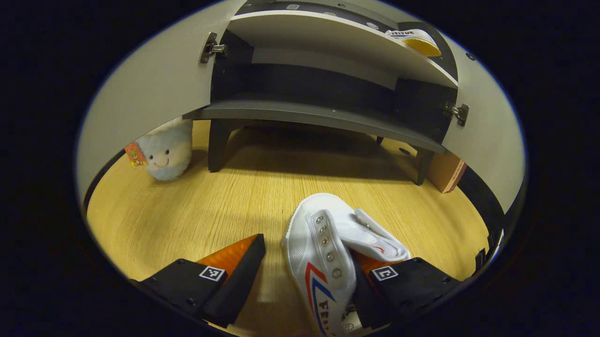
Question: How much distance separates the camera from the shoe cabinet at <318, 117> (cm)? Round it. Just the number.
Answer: 19

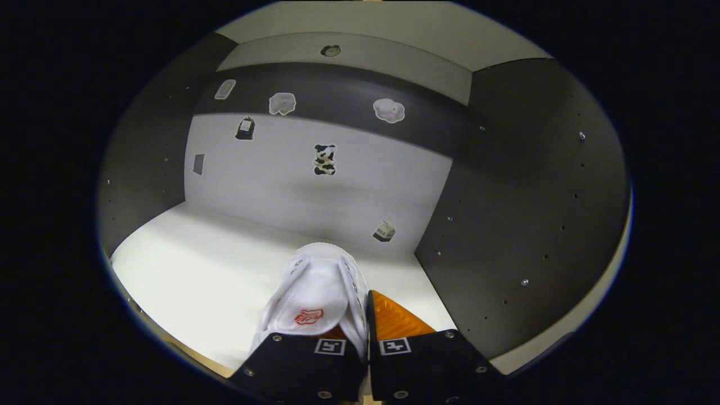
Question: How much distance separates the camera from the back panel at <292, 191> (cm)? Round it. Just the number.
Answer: 26

